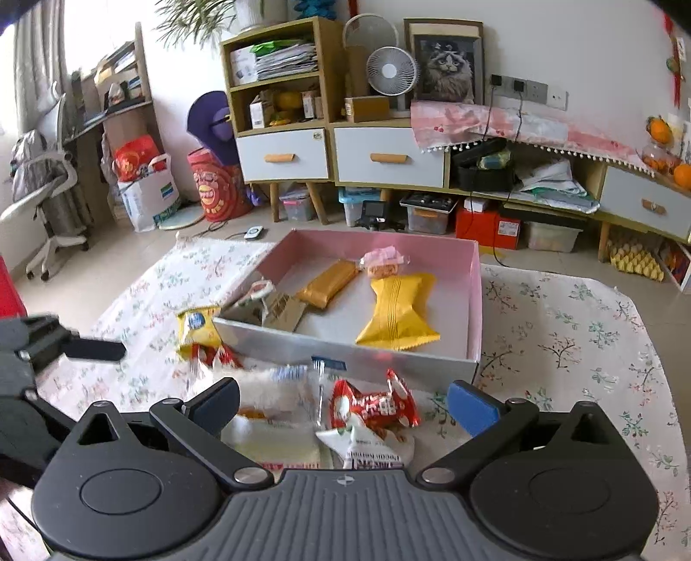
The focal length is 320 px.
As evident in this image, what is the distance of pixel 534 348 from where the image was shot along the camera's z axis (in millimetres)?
291

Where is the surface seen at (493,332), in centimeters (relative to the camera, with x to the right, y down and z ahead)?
(15.5, 2.8, 31.4)

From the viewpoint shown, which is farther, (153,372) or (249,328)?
(153,372)

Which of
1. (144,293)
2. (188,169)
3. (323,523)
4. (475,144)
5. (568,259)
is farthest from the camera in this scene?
(188,169)

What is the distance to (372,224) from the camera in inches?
40.51

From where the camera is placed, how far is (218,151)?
113.8cm

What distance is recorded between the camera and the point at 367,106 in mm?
880

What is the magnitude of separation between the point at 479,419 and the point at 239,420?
17.4 centimetres

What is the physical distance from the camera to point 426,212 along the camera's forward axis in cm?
106.0

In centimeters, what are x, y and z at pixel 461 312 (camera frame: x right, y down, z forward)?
(12.6, 0.8, 34.0)

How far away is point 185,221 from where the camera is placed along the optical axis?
1442 mm

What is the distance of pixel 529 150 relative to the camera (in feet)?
2.723

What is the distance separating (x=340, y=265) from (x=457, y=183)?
74.0 cm

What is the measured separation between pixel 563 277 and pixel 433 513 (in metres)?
0.446

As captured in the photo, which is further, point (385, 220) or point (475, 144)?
point (385, 220)

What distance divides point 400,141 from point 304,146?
0.332m

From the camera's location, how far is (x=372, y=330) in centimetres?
28.0

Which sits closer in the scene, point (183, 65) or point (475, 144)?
point (475, 144)

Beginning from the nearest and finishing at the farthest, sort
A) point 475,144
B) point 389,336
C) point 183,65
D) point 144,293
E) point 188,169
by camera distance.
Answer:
1. point 389,336
2. point 144,293
3. point 475,144
4. point 183,65
5. point 188,169

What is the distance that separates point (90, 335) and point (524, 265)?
1.148 metres

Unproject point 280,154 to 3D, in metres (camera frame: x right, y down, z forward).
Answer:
(-0.239, -0.542, 1.044)

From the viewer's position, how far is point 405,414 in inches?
8.82

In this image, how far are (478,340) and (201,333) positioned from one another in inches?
10.83
